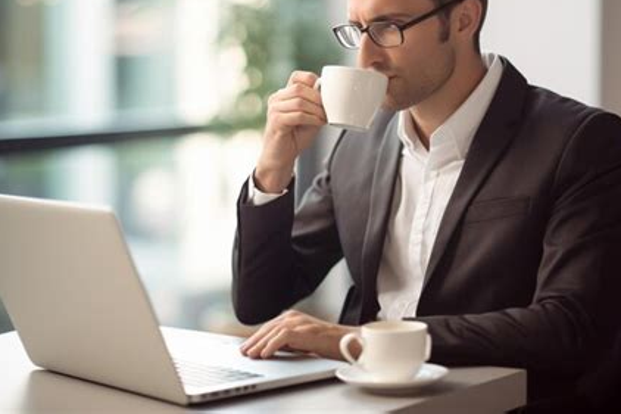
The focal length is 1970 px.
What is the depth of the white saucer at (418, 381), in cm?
201.1
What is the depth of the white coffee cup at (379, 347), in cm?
199.7
